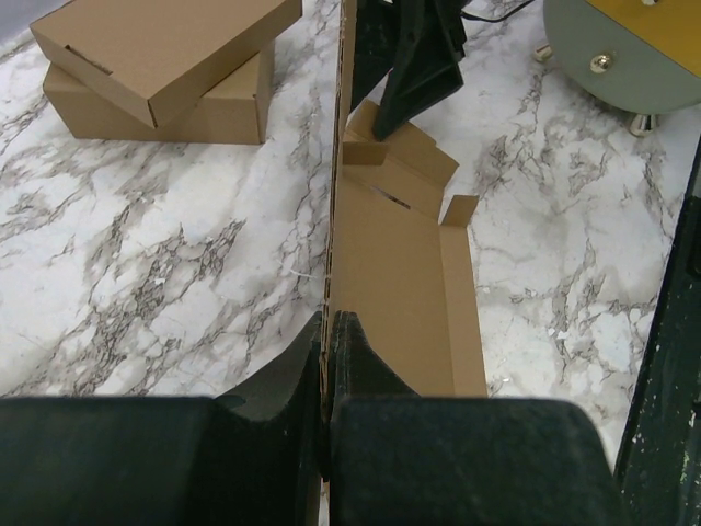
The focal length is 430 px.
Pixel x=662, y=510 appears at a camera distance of 0.33 m.
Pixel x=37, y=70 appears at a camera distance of 0.45 m.
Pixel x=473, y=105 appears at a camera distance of 0.50 m.
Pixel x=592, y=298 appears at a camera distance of 0.41 m.
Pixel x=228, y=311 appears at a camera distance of 0.36 m.
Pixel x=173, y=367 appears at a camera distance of 0.33 m.
